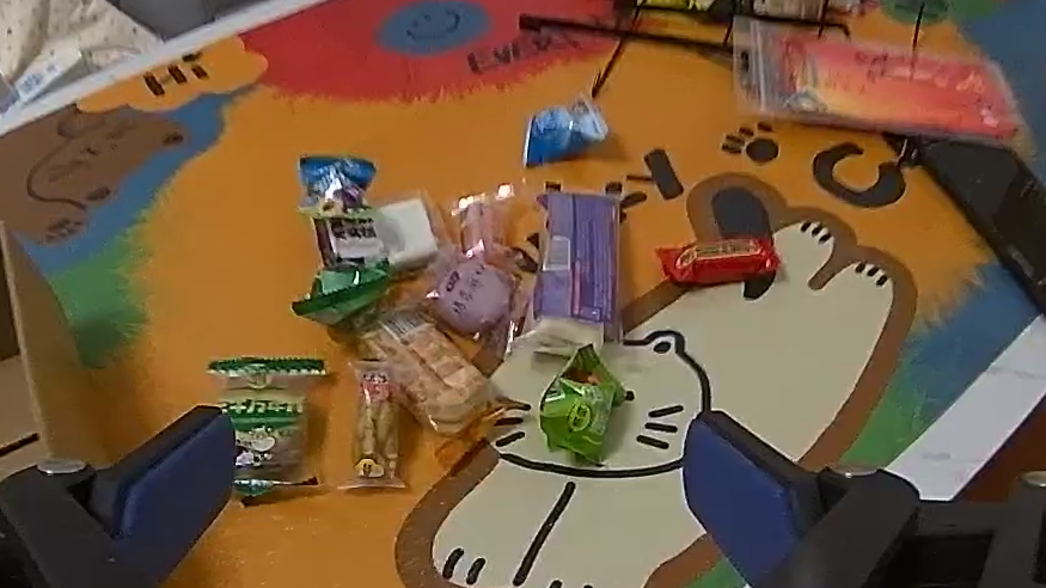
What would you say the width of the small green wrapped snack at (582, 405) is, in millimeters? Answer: Close to 37 millimeters.
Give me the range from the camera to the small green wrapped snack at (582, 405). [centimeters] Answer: The depth is 42.0 centimeters.
